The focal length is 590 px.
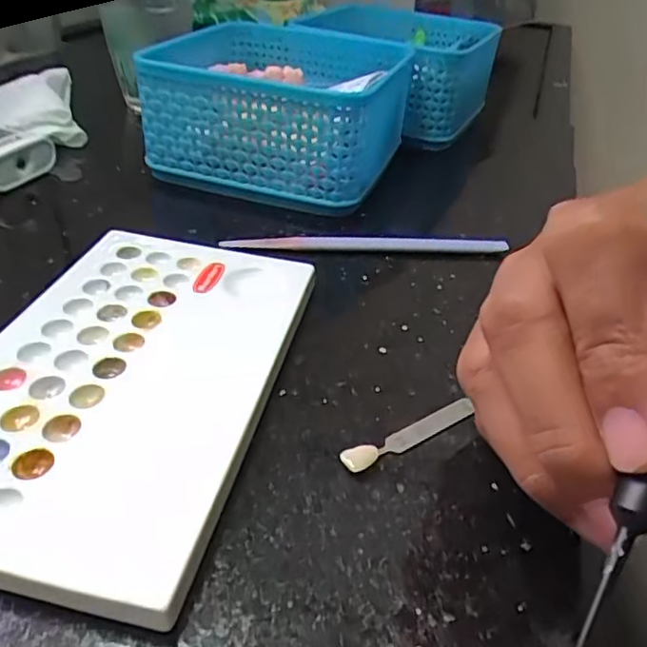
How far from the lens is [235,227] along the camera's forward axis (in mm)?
329

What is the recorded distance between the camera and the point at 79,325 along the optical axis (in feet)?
0.686

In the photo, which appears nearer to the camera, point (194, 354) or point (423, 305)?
point (194, 354)

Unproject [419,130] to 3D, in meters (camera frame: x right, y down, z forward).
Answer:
(0.064, -0.129, 0.392)

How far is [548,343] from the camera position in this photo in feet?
0.385

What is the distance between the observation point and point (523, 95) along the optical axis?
865 millimetres

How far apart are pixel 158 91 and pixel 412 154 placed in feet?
0.571

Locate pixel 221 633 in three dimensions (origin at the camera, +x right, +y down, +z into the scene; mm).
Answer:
(-24, 73, 137)

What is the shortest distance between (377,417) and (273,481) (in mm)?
44

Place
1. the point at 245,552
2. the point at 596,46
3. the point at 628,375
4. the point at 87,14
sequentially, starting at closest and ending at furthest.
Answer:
the point at 628,375 < the point at 245,552 < the point at 87,14 < the point at 596,46

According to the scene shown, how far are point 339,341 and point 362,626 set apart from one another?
10.9 cm

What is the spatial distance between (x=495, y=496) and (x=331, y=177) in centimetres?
18.2

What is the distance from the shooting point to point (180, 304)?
0.222 metres

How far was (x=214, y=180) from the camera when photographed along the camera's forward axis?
32.3cm

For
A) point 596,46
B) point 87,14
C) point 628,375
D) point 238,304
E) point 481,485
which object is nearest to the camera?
point 628,375

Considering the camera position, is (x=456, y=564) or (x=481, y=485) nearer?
(x=456, y=564)

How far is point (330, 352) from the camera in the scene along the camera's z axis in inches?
8.74

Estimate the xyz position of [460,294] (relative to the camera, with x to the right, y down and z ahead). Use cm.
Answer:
(6.1, -1.3, 25.9)

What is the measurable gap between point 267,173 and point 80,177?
150mm

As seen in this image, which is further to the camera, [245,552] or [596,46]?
[596,46]

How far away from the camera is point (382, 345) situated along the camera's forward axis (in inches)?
8.95

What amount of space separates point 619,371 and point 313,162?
0.219 m

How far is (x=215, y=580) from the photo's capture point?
14.7 centimetres
